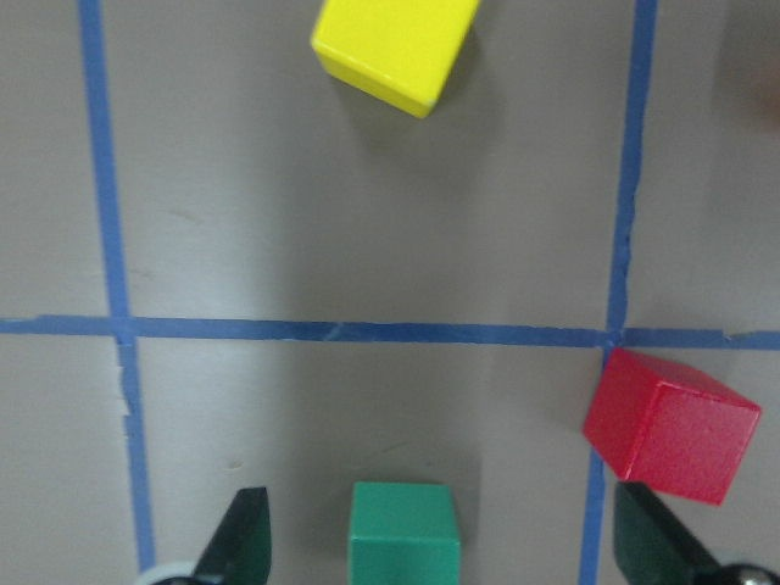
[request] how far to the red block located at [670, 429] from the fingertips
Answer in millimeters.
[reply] 129 millimeters
